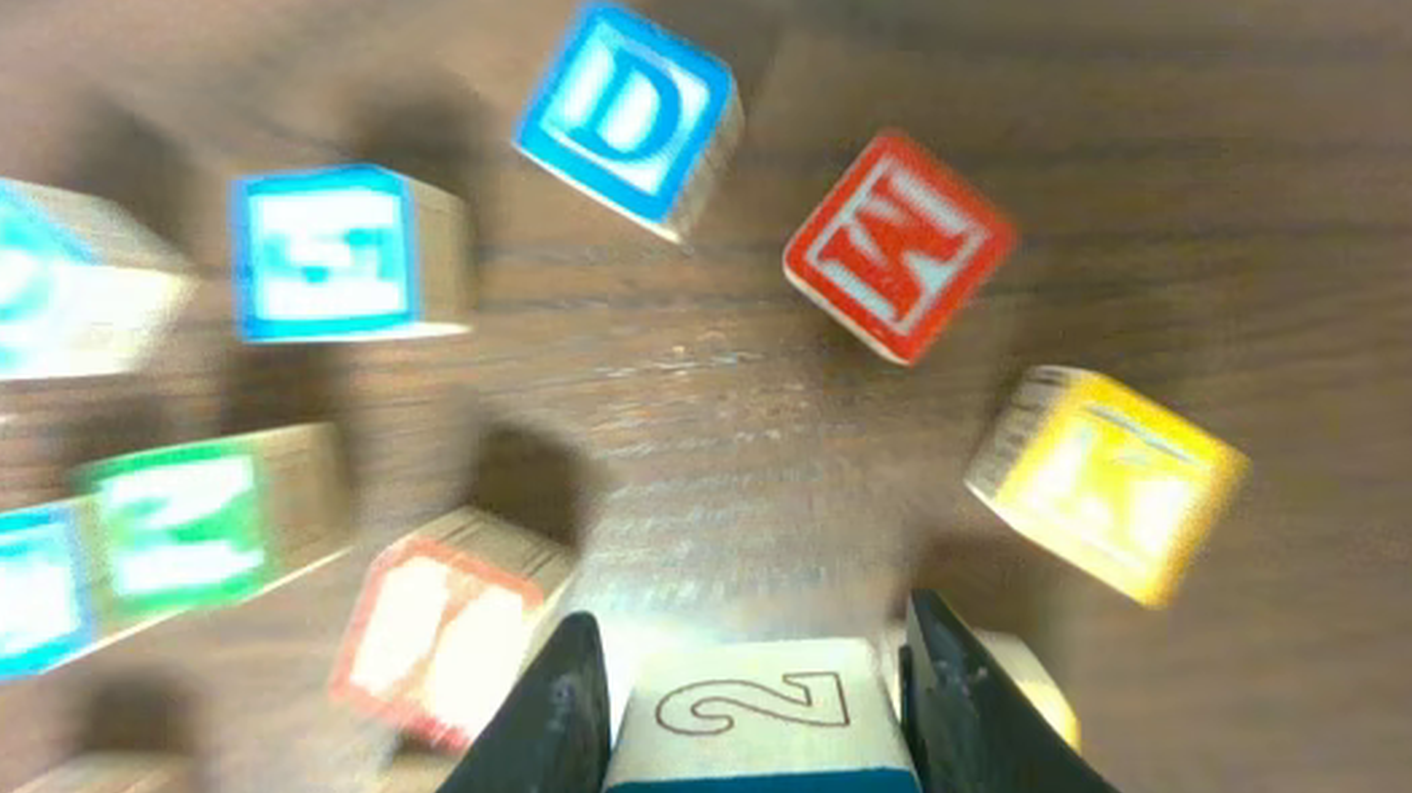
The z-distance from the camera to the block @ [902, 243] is 154 mm.
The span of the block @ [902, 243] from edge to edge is 31 mm.
